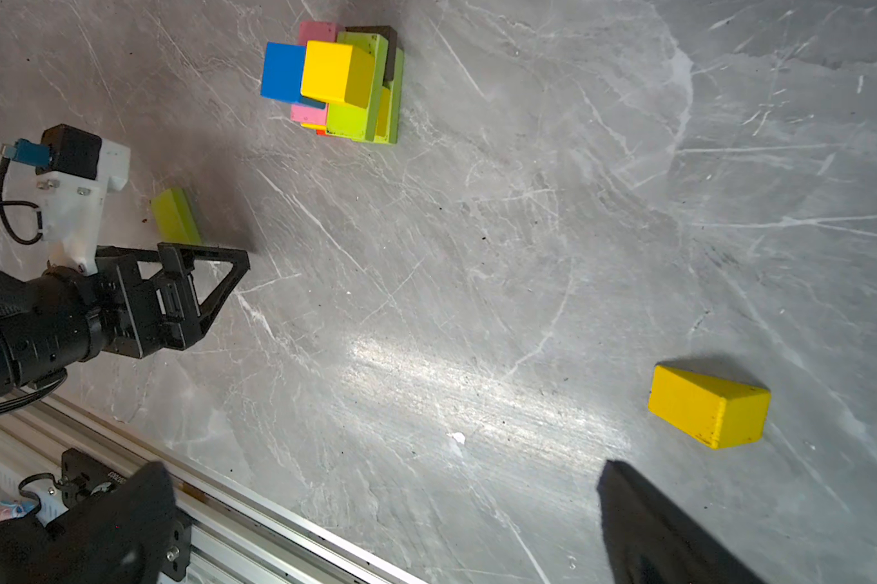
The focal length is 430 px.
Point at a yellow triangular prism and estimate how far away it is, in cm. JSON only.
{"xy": [709, 405], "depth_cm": 23.0}
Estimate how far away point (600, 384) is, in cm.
27.4
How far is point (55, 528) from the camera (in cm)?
41.9
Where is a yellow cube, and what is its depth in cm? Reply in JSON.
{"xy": [336, 75], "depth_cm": 24.3}
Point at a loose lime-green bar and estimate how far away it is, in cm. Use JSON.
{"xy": [176, 214], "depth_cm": 38.9}
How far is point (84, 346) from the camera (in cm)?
27.9
